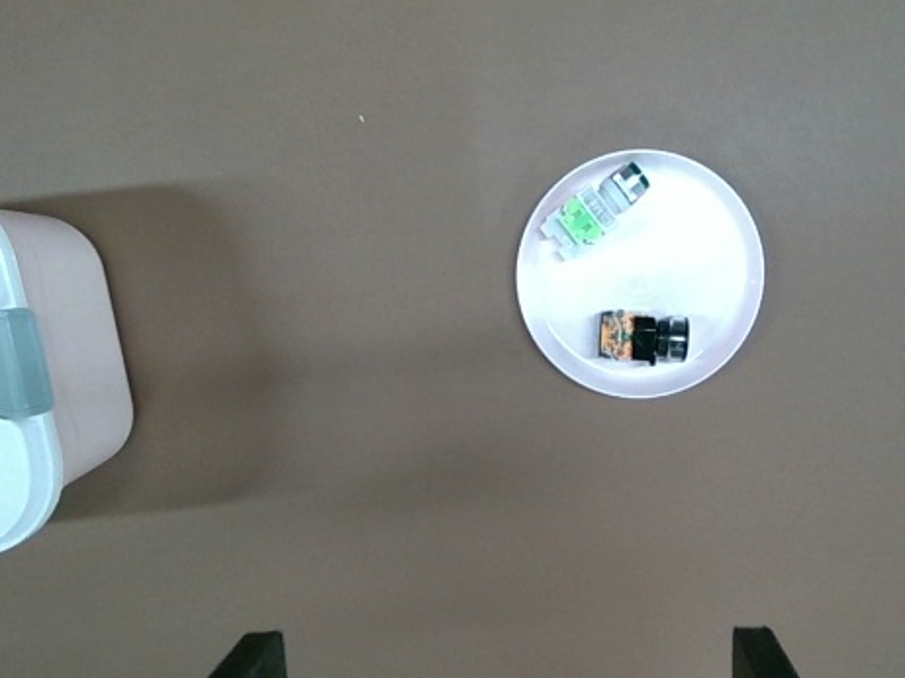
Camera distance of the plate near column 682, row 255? Around 22.6 in.
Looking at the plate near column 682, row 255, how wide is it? Around 7.3 in.
